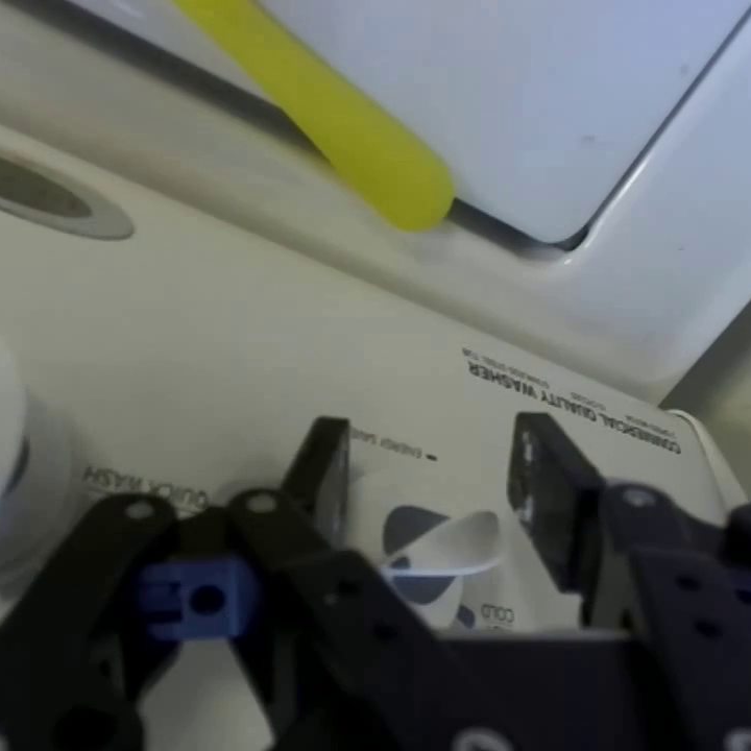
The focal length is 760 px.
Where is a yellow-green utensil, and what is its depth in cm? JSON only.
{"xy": [398, 175], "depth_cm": 22.4}
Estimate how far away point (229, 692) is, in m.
0.144
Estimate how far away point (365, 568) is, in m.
0.101
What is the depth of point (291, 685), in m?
0.103
